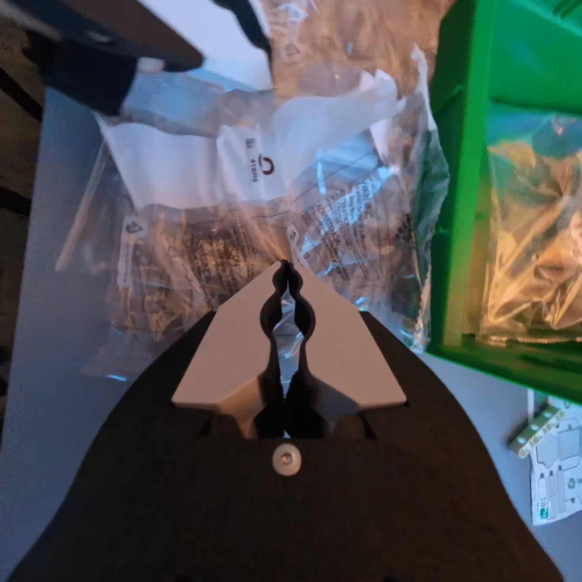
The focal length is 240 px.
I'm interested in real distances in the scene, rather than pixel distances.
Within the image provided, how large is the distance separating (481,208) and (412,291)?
0.076m

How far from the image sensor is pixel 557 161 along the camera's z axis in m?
0.179

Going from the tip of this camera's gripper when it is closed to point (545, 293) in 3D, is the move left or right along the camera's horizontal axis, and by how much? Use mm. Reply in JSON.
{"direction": "right", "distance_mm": 172}

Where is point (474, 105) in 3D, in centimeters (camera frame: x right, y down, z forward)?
(9.5, -9.5, 12.6)

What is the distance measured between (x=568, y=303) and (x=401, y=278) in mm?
120

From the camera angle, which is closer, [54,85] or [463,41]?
[54,85]

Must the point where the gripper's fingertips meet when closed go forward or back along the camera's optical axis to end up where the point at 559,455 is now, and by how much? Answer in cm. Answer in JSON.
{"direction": "forward", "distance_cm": 5.2}

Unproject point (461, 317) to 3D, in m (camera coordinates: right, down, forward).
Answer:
(0.086, 0.013, 0.123)

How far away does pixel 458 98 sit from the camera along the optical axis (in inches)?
5.09

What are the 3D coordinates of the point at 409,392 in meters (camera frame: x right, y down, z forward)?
(0.032, 0.028, 0.066)

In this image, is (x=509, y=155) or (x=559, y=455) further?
(x=559, y=455)

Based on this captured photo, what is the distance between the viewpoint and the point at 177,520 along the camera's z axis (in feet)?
0.137

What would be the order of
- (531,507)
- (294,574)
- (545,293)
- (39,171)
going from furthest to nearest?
(531,507)
(545,293)
(39,171)
(294,574)

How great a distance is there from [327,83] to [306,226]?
8.8cm

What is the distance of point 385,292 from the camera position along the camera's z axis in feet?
0.518

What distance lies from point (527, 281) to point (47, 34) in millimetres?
263

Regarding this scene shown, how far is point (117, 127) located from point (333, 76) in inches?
4.98

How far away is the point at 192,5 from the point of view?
87 millimetres

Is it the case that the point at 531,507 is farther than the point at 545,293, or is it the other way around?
the point at 531,507

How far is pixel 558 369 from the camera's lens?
11.2 cm

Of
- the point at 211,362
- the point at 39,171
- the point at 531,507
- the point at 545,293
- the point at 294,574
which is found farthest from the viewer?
the point at 531,507

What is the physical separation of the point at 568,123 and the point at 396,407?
26.8cm

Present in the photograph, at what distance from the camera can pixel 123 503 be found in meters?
0.044

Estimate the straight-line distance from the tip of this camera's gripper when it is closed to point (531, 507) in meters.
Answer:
0.275

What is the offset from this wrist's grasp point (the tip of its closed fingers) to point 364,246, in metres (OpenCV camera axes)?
(0.047, -0.013, 0.001)

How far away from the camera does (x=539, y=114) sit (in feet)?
0.597

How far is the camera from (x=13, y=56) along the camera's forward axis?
71.6 centimetres
